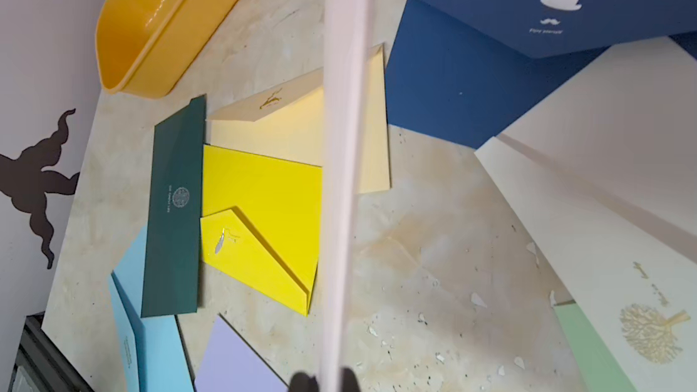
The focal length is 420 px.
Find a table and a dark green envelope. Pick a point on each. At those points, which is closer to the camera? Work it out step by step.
Table: at (441, 263), depth ≈ 27.5 cm
Dark green envelope: at (175, 211), depth ≈ 48.0 cm
Depths: 27.5 < 48.0
Closer: table
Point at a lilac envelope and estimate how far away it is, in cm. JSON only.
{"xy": [240, 380], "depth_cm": 36.6}
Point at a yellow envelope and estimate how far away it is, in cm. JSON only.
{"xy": [260, 198], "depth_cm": 39.5}
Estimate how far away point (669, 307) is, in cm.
19.6
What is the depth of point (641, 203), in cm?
21.5
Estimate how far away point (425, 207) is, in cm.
29.0
